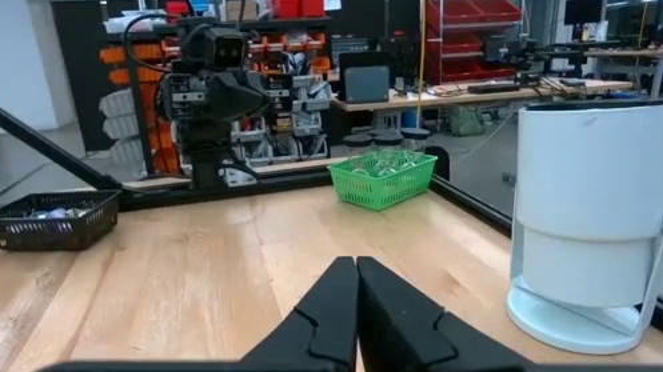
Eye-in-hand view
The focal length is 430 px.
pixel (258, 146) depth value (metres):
2.36
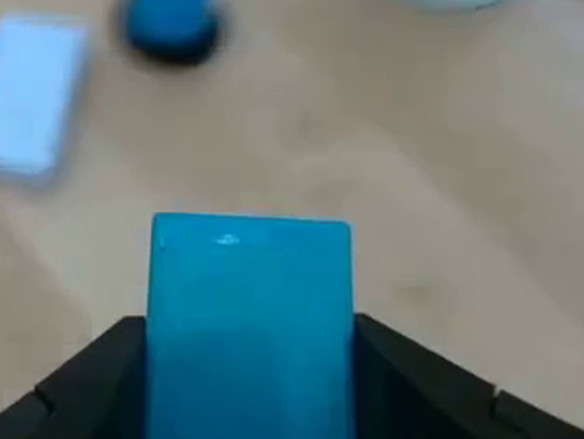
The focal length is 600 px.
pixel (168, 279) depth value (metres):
0.10
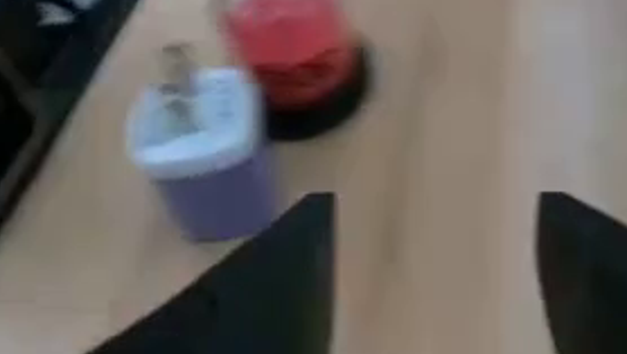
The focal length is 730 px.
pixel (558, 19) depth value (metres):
0.22
